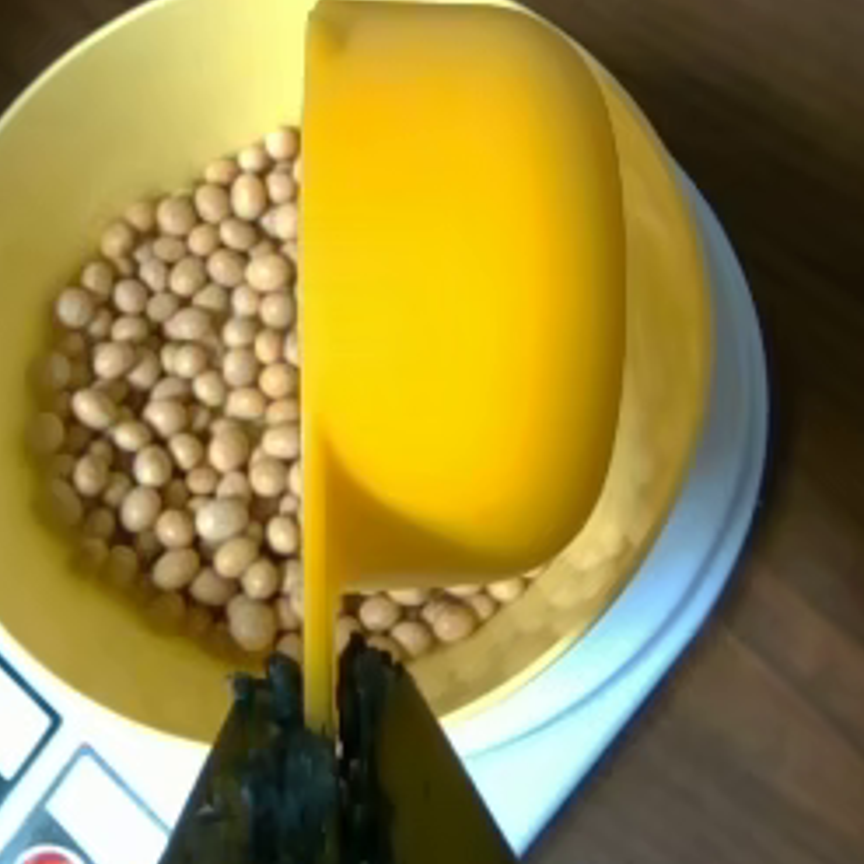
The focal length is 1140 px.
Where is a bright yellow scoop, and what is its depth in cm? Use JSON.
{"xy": [463, 190], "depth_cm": 10.2}
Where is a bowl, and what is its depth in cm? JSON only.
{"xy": [176, 85], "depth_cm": 19.6}
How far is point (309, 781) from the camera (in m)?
0.076
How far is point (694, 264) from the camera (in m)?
0.151
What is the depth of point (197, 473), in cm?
19.4
